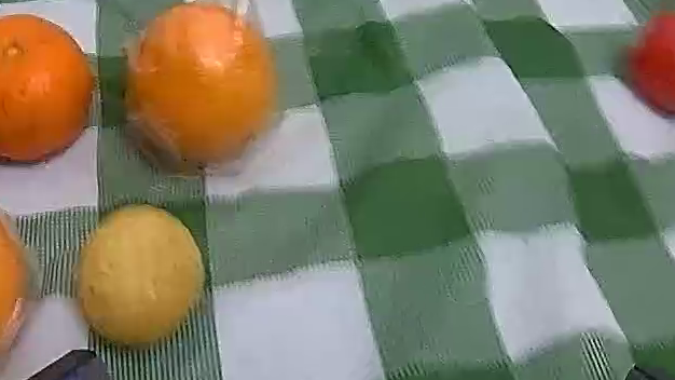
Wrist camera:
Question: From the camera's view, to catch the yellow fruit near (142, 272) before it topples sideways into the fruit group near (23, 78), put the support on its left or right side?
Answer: left

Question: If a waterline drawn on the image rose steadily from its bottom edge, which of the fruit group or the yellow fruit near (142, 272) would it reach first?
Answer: the yellow fruit

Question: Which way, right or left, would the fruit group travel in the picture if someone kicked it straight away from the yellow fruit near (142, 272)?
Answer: left

